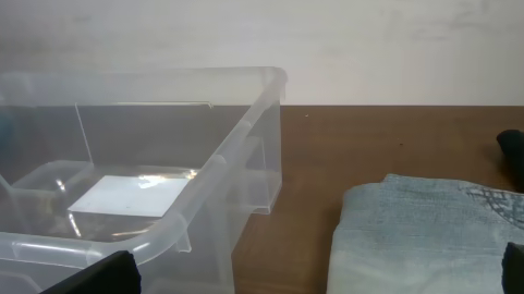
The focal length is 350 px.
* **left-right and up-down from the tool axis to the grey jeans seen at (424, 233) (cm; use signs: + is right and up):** 9.0, -10.7
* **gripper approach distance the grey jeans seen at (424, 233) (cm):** 14.6
